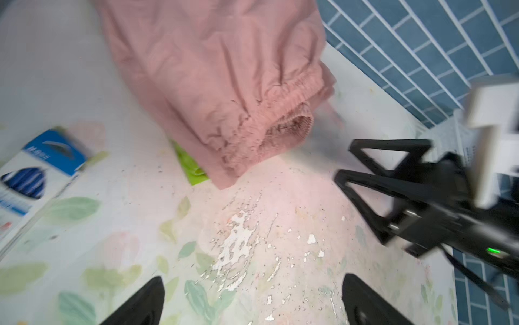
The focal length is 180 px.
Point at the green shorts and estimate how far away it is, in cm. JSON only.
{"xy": [190, 168], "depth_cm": 26.3}
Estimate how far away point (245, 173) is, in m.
0.307
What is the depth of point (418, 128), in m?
0.640
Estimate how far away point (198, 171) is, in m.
0.266
